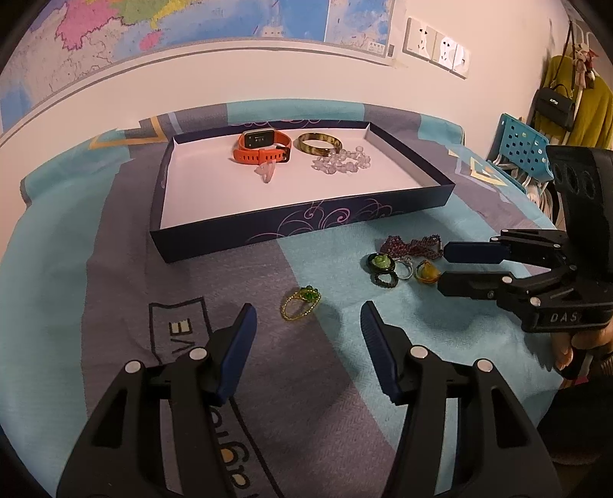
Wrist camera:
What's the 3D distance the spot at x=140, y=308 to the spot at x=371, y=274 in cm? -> About 16.3 cm.
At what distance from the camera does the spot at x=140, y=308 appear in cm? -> About 12.3 cm.
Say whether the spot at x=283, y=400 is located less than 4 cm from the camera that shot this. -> Nope.
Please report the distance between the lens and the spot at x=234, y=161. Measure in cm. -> About 25.3 cm.
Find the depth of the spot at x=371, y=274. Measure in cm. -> About 16.6 cm.
